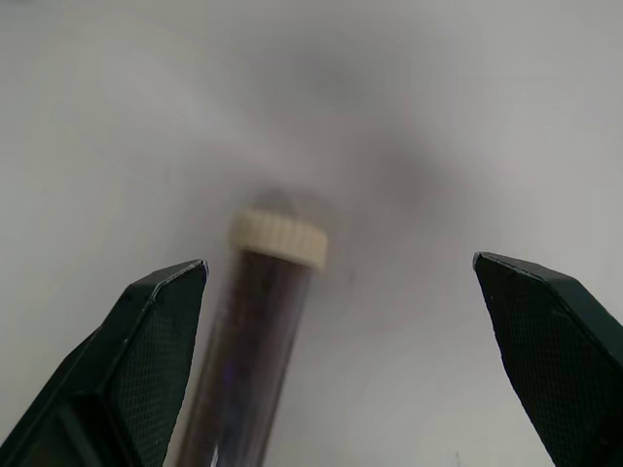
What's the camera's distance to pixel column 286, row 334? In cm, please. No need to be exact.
13 cm.
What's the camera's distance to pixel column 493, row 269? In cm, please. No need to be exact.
9 cm.
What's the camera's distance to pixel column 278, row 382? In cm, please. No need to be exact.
13 cm.
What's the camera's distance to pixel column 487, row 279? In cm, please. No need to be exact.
9 cm.
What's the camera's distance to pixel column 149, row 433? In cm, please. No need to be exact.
7 cm.
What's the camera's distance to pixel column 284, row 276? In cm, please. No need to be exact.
13 cm.
